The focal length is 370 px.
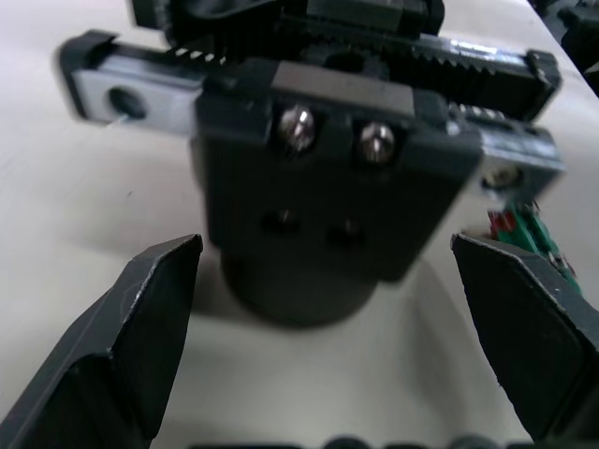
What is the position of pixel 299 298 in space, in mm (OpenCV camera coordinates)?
(1, 18, 87)

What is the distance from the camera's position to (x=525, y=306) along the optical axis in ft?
0.225

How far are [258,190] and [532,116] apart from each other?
6.4 cm

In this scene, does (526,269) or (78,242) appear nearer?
(526,269)

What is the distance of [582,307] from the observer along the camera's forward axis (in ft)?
0.202

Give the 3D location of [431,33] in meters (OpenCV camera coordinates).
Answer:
(0.030, -0.041, 0.080)

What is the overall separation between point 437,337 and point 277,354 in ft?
0.138

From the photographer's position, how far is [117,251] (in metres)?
0.097

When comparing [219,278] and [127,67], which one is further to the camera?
[219,278]

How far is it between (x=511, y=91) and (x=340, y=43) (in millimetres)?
38

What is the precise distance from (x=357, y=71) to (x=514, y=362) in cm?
6.5

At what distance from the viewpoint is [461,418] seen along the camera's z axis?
8.3cm

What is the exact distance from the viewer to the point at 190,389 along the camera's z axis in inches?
3.09

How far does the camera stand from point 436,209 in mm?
60

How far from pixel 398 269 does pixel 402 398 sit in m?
0.034

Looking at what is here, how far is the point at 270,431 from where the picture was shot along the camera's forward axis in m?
0.076

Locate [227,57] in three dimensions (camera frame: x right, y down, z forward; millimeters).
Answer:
(-14, -33, 73)

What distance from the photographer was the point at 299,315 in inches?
3.63

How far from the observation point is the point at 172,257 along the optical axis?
7.7cm

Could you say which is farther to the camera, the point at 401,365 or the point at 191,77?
the point at 401,365
